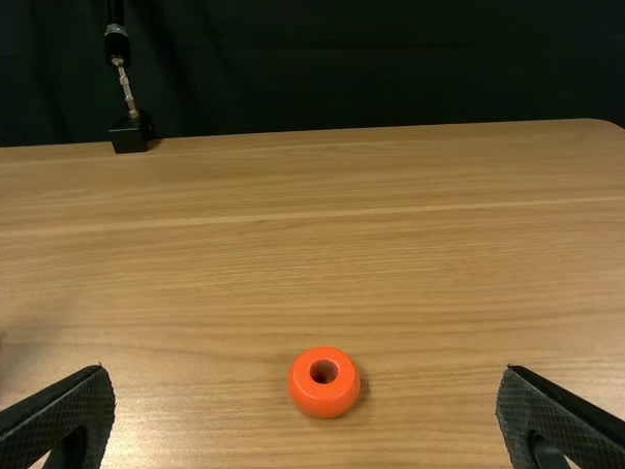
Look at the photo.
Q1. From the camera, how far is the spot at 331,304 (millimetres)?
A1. 314 millimetres

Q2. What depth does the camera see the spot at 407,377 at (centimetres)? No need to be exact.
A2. 26 centimetres

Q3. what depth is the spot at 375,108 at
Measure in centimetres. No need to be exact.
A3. 68 centimetres

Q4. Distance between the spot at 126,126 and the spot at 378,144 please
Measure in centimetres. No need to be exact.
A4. 36 centimetres

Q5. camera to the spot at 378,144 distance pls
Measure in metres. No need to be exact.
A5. 0.56 metres

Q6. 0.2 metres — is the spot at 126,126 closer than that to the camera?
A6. nope

